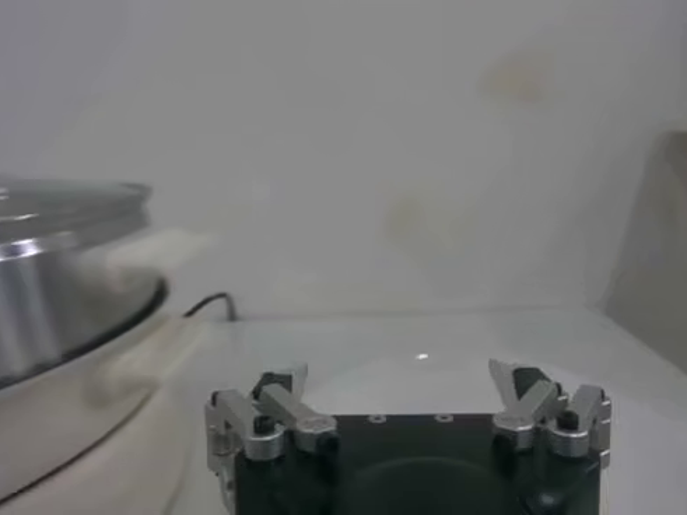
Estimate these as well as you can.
Tell me the distance from the viewpoint to the surface at x=647, y=116. Answer in a sentence.

The surface at x=647, y=116 is at a depth of 62.7cm.

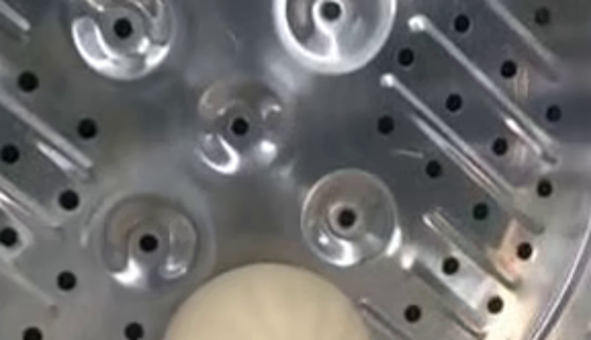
Tell me the distance from the viewpoint to the surface at x=172, y=250. Answer in a sentence.

The surface at x=172, y=250 is at a depth of 23.3cm.

